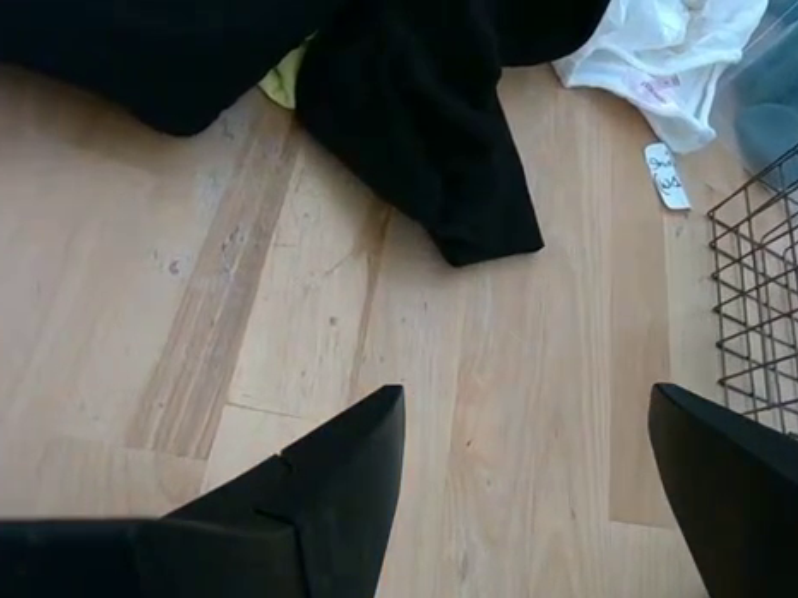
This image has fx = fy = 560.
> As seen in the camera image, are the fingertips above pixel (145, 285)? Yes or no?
No
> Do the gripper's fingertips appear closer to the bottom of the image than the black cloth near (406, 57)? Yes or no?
Yes
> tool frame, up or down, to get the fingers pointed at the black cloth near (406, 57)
up
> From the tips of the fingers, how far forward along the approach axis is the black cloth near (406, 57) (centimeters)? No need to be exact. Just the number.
15
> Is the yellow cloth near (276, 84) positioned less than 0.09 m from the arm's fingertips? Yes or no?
No
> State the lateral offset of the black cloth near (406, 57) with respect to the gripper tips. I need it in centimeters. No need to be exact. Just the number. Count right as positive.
-4
